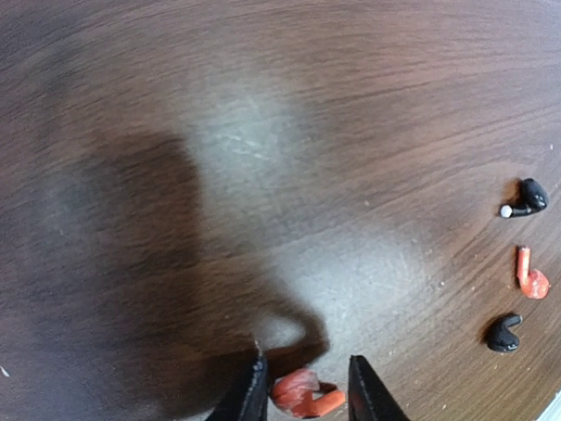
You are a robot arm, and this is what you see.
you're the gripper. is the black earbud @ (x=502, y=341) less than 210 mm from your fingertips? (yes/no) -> yes
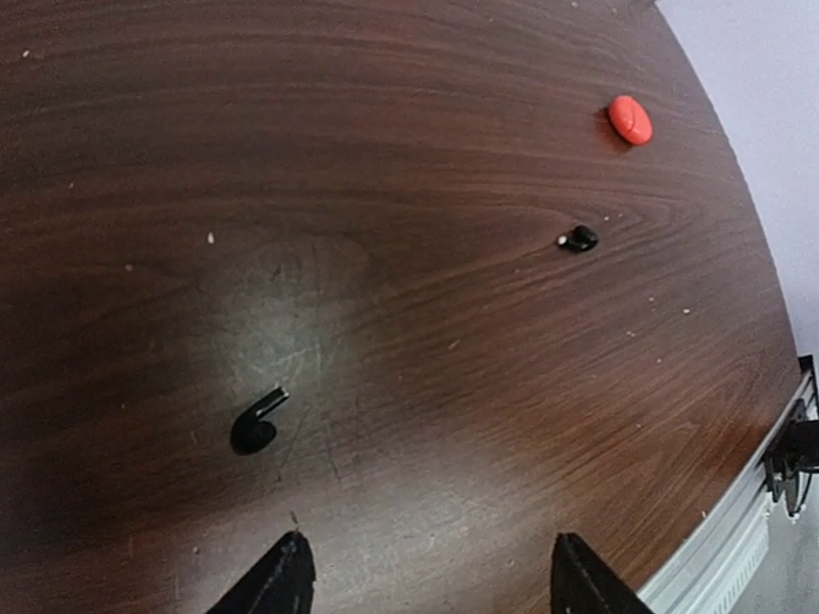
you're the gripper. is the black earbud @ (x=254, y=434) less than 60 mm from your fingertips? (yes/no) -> no
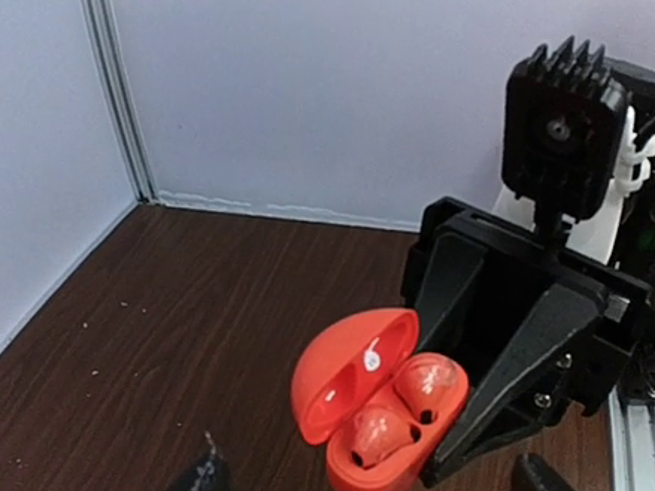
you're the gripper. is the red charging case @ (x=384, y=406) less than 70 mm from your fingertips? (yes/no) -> yes
